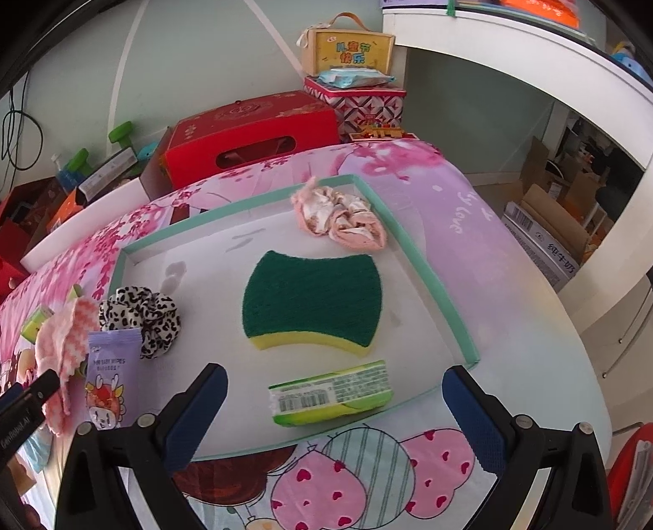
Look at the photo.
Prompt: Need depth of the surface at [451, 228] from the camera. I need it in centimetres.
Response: Around 26.3 centimetres.

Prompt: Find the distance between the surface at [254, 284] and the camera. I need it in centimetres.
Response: Around 18.8 centimetres.

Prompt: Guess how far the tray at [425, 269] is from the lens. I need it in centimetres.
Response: Around 19.6 centimetres.

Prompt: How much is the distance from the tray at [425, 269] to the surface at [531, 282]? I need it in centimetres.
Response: Around 14.9 centimetres.

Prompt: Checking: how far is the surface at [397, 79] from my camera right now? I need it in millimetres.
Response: Around 547 millimetres.

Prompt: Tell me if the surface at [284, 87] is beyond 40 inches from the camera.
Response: No.

